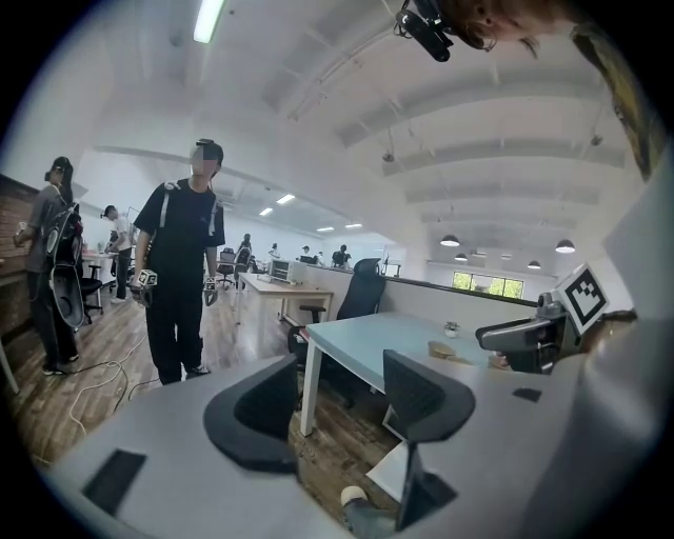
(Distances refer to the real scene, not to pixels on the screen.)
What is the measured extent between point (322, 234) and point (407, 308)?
15.701 feet

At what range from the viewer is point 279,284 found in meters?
1.60

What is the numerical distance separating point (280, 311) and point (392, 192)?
162.46 inches

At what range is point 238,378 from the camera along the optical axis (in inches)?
2.58

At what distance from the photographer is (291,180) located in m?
2.29

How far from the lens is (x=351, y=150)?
2818mm

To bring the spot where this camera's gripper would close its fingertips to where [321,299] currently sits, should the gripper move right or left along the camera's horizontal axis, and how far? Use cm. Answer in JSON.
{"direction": "left", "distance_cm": 19.6}

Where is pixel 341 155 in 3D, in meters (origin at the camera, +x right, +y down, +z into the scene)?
(0.053, -2.403, 2.838)

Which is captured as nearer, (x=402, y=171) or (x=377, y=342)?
(x=377, y=342)

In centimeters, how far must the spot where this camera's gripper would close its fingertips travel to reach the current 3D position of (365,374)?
40.8

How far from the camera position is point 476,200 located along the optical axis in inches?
123.27

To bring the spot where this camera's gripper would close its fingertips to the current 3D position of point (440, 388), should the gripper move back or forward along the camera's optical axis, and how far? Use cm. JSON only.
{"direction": "back", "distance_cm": 6.2}

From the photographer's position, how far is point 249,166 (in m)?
1.82

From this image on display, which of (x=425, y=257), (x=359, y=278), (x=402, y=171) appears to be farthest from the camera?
(x=425, y=257)

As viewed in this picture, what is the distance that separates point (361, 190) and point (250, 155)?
2.41 meters

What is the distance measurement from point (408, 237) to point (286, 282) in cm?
445.9

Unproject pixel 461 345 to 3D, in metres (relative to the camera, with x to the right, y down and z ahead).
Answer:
(0.581, 0.355, 0.598)

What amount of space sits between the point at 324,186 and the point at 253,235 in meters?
3.27

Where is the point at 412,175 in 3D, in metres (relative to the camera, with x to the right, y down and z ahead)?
(1.800, -2.373, 3.345)

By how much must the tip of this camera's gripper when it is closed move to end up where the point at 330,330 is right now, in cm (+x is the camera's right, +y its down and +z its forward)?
(-4.8, 20.5, 55.9)

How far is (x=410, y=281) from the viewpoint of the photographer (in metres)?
1.15

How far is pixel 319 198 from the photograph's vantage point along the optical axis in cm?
273.3

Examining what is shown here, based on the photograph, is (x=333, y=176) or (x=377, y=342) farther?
(x=333, y=176)

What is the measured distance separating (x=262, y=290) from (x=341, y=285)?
0.77 m

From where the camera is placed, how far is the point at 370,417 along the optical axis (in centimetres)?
88.0

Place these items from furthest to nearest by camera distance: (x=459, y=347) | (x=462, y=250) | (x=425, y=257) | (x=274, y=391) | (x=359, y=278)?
(x=425, y=257)
(x=462, y=250)
(x=359, y=278)
(x=459, y=347)
(x=274, y=391)

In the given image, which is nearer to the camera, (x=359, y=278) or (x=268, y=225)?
(x=359, y=278)
